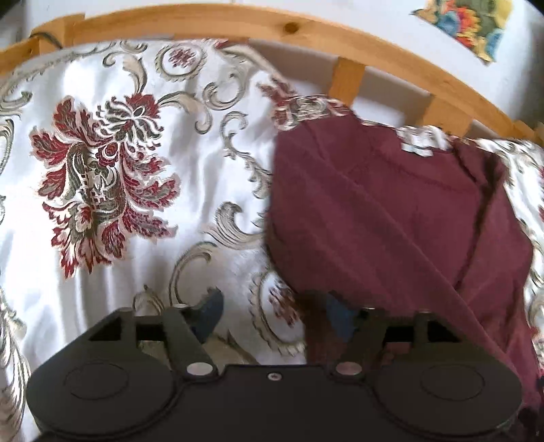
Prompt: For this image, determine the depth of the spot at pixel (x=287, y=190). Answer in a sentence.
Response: Measured from the camera, the spot at pixel (x=287, y=190) is 23.5 cm away.

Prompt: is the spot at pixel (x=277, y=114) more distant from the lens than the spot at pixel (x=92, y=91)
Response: yes

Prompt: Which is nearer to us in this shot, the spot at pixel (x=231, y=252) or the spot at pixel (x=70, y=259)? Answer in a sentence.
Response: Comparing the spot at pixel (x=231, y=252) with the spot at pixel (x=70, y=259), the nearer to the camera is the spot at pixel (x=70, y=259).

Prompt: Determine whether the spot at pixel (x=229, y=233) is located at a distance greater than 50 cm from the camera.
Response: no

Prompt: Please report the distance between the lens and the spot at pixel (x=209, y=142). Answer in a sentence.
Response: From where the picture was taken, the spot at pixel (x=209, y=142) is about 26.3 cm away.

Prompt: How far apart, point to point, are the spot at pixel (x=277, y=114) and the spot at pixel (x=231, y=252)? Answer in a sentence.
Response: The straight-line distance between the spot at pixel (x=277, y=114) and the spot at pixel (x=231, y=252) is 20.7 cm.

